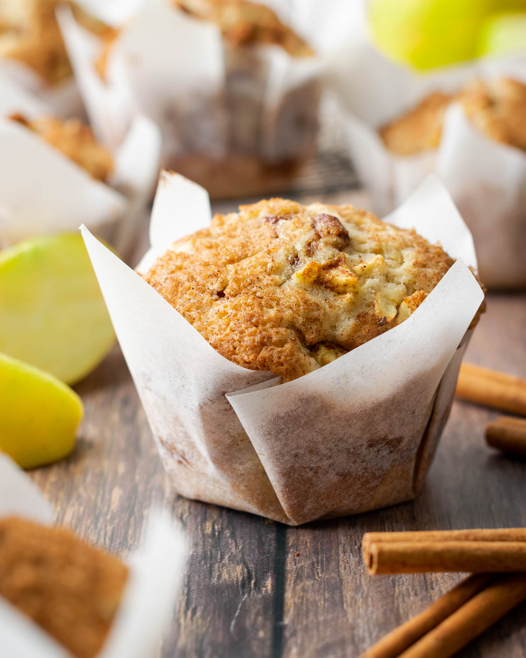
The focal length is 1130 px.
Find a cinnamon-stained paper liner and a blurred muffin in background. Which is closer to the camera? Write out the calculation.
Cinnamon-stained paper liner: at (303, 416), depth ≈ 22.7 cm
Blurred muffin in background: at (72, 142), depth ≈ 35.7 cm
Compare the depths: 22.7 < 35.7
Closer: cinnamon-stained paper liner
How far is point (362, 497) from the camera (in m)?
0.245
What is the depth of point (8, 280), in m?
0.301
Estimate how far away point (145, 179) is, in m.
0.362
